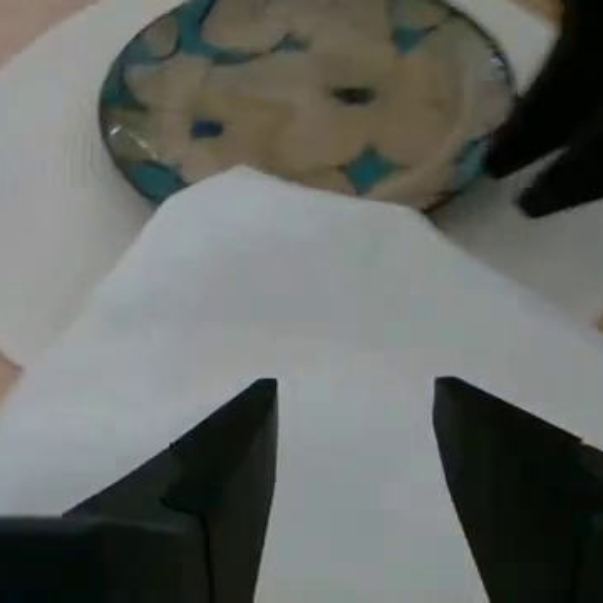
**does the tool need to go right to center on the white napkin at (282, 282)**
No.

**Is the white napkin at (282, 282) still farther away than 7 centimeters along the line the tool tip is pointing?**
Yes.

